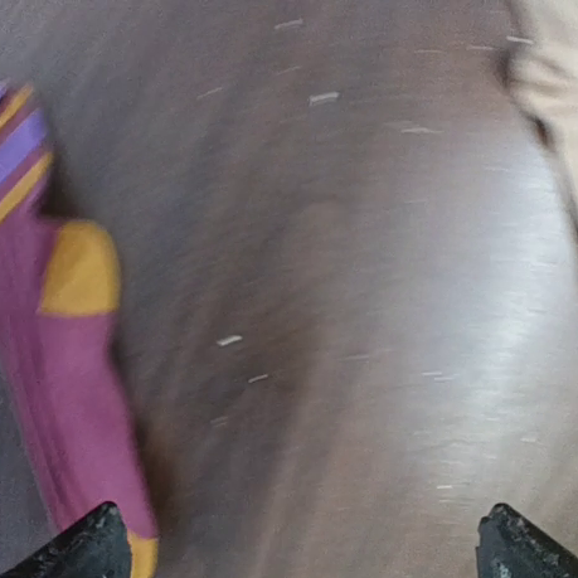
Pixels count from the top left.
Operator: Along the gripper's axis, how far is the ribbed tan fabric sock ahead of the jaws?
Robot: 6.0 inches
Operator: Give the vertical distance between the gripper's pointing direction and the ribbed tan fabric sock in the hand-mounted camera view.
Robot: up: 5.2 inches
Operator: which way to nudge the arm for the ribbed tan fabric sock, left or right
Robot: right
